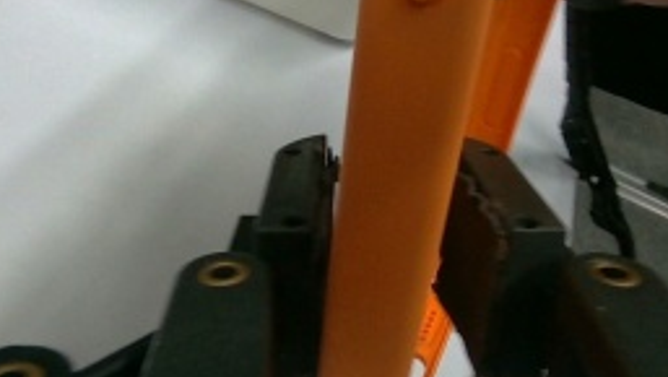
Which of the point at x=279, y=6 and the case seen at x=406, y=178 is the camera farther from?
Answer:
The point at x=279, y=6.
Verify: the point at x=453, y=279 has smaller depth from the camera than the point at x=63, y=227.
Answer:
Yes.
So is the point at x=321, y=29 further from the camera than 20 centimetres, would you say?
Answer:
Yes.
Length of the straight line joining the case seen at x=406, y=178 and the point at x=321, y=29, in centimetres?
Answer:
28.1 centimetres.
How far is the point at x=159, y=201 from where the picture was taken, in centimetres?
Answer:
23.6 centimetres.
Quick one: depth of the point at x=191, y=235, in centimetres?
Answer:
22.9 centimetres.
